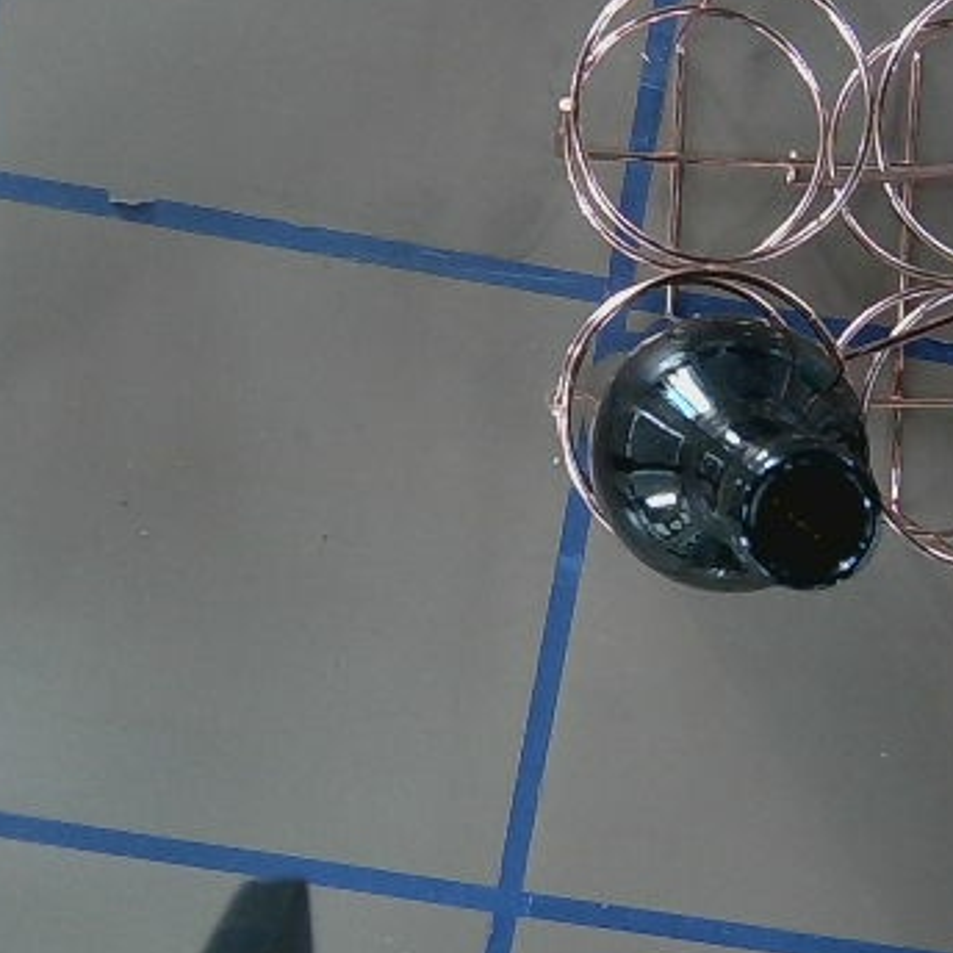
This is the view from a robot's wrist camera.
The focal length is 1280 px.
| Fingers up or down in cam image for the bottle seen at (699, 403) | up |
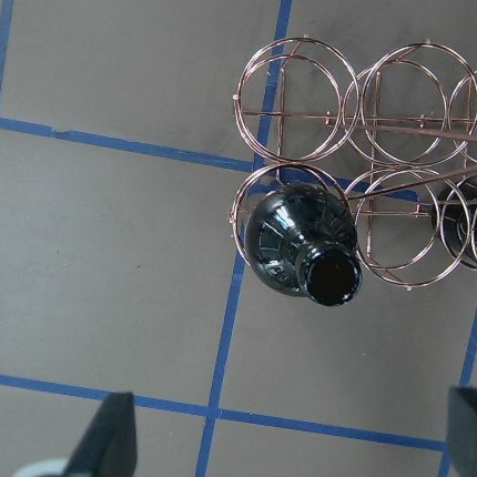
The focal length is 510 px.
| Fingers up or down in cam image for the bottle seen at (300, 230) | up |
